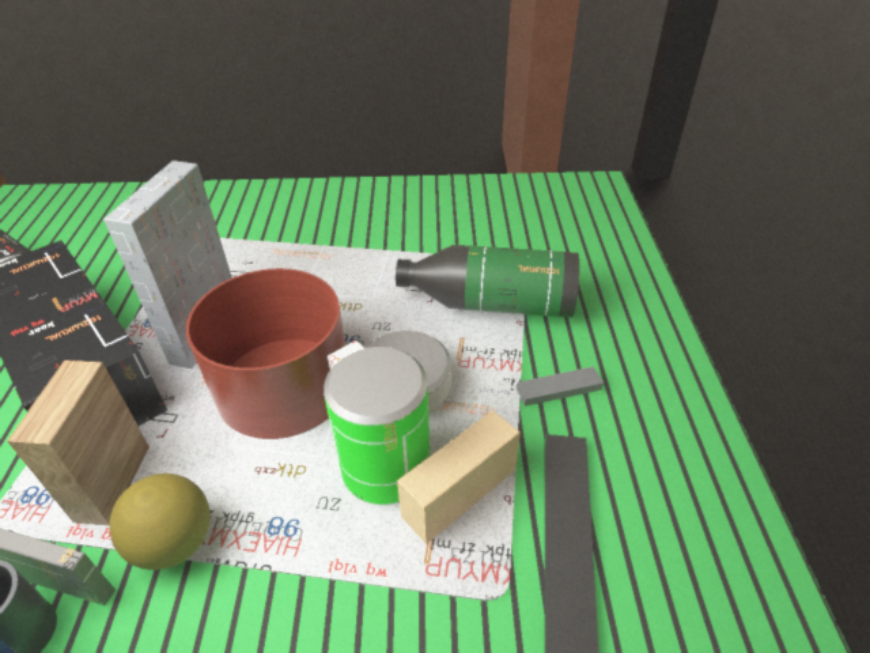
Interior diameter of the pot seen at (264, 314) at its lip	0.123 metres
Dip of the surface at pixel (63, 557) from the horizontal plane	1 deg
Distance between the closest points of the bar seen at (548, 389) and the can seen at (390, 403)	0.101 metres
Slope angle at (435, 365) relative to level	0 deg
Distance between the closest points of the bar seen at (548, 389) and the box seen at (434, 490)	0.057 metres
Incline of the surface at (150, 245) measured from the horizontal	90 deg
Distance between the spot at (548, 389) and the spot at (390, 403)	0.192 metres
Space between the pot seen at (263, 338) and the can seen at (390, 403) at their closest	0.037 metres
